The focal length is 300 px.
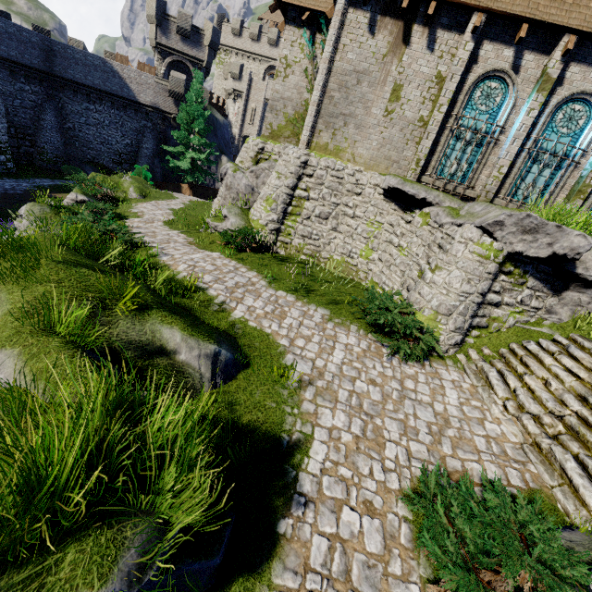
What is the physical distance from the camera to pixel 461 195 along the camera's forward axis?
12164mm

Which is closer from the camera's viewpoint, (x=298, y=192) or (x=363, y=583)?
(x=363, y=583)

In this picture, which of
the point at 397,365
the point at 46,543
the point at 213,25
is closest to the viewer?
the point at 46,543

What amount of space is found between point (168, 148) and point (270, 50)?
30.5m

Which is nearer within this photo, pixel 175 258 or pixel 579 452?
pixel 579 452

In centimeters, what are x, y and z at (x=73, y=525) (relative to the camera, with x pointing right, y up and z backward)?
(-151, -156, -200)

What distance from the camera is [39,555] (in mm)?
1952

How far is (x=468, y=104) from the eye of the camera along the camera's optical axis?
37.2 ft

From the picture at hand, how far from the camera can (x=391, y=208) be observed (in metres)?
11.9

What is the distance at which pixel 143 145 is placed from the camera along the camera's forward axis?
3030 centimetres

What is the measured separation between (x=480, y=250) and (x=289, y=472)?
7.32m

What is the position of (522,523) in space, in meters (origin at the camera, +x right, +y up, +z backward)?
(3.08, -3.10, -4.04)

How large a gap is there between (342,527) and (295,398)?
2186 millimetres

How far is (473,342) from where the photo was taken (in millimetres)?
8859

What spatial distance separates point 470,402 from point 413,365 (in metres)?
1.47

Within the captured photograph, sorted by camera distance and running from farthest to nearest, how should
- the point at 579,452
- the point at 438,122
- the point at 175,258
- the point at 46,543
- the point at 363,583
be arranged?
the point at 438,122, the point at 175,258, the point at 579,452, the point at 363,583, the point at 46,543

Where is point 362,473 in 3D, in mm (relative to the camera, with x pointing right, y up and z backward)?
(1067, -2859, -4777)

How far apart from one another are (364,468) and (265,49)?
57.2 meters

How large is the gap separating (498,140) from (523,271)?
6174 millimetres

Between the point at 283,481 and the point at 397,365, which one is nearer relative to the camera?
the point at 283,481

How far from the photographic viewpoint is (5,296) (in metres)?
4.41

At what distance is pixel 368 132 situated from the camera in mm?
12367

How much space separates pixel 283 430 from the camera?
5066 mm
